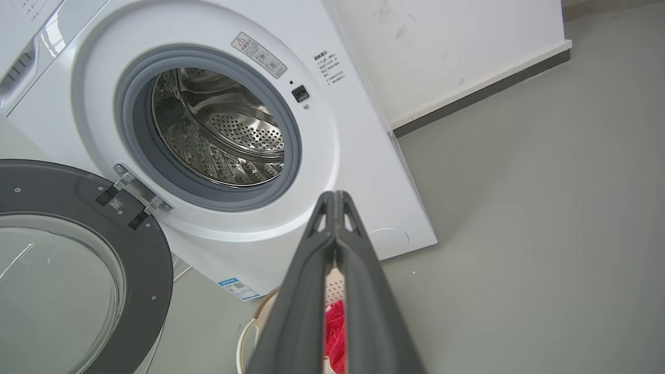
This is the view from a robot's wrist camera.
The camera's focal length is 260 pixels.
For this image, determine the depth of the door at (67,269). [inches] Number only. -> 17.0
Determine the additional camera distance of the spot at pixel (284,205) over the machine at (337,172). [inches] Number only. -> 3.2
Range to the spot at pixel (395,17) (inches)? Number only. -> 33.0
